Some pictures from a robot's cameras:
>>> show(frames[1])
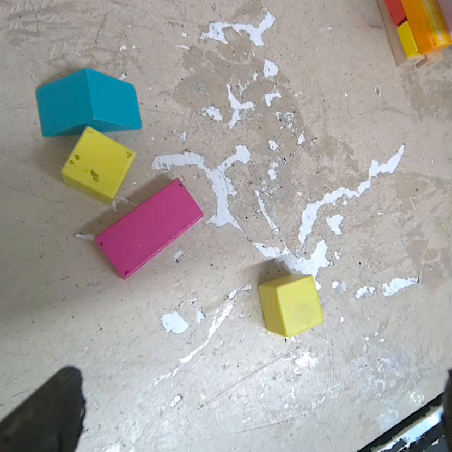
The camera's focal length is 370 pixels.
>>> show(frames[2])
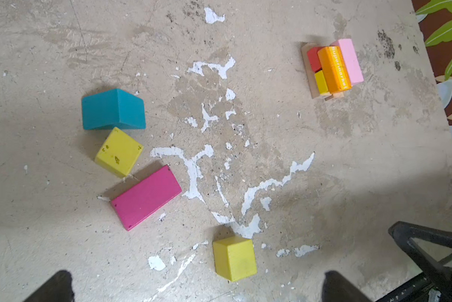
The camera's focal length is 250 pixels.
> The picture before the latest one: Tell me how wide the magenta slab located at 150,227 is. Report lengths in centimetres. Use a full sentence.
For the magenta slab located at 150,227, the width is 2.8 centimeters.
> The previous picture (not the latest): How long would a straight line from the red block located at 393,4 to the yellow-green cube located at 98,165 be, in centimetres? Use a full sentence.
Taking depth into account, the red block located at 393,4 and the yellow-green cube located at 98,165 are 29.3 centimeters apart.
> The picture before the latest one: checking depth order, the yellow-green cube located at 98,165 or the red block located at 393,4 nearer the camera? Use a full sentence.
Of the yellow-green cube located at 98,165 and the red block located at 393,4, the lower depth value goes to the yellow-green cube.
